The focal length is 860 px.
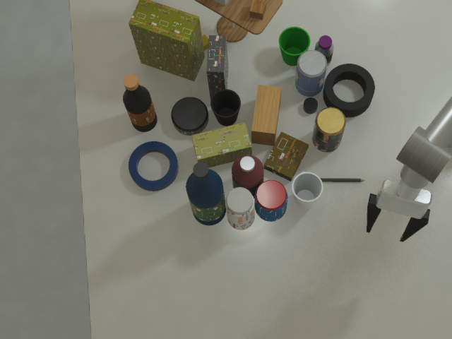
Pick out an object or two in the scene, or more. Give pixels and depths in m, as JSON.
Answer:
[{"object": "jar", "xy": [240, 208], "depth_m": 1.776}, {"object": "cup", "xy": [226, 106], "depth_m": 1.994}]

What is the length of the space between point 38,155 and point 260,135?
1.213 m

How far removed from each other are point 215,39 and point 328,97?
293 millimetres

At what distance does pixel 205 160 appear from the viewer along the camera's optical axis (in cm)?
190.5

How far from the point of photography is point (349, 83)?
2008 mm

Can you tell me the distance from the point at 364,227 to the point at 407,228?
22.4 centimetres

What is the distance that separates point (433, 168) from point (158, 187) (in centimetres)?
68.7

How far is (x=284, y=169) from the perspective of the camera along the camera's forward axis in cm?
192.4

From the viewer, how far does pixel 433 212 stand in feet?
6.265

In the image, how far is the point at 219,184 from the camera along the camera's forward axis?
1.736 m

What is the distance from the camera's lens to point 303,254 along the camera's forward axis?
6.207ft

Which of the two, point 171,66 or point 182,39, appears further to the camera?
point 171,66

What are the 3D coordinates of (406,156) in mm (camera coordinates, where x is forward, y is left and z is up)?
(1476, -310, 22)

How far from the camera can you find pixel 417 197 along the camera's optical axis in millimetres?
1594

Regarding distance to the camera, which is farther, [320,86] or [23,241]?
[23,241]

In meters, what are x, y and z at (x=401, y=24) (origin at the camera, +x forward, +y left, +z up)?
(2.048, -0.419, 0.346)

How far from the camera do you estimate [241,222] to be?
72.29 inches

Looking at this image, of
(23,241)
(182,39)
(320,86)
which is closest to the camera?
(182,39)
